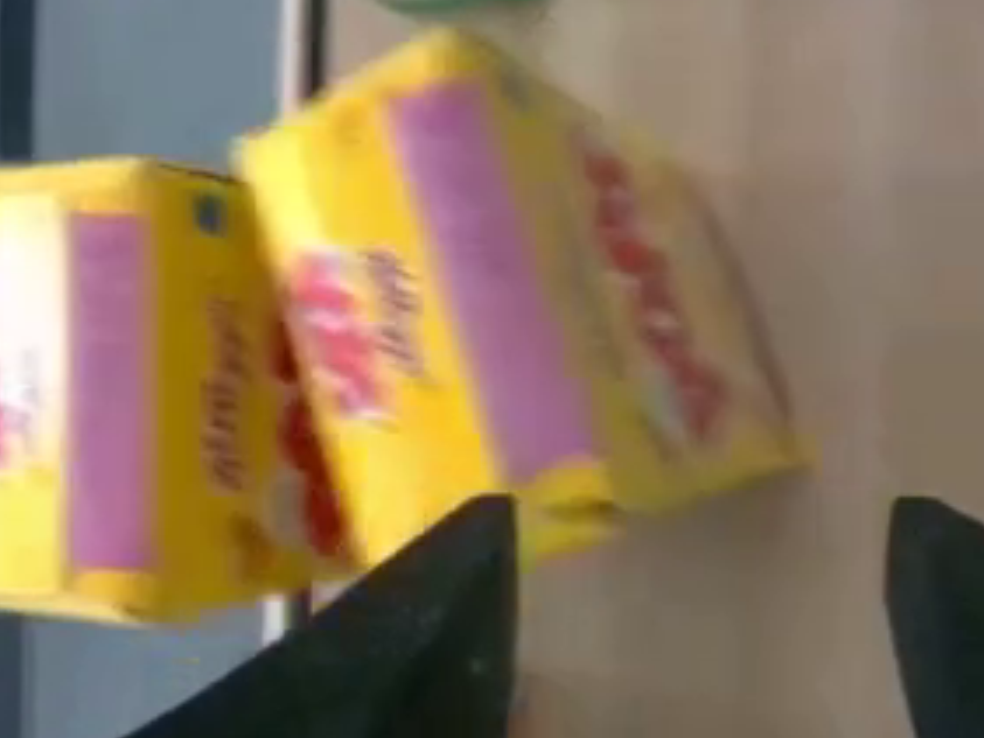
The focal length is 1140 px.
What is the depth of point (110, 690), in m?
1.425
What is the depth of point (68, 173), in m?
0.180
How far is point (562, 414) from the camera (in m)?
0.147
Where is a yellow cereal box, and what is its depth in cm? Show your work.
Location: (516, 306)
Opposite edges: (409, 46), (593, 538)
Span in pixels = √((593 − 409)² + (538 − 46)²) = 525 px
True span ≈ 7.2 cm
Distance from the camera = focal length × true span ÷ span in pixels = 1140 × 7.2 ÷ 525 = 15.6 cm
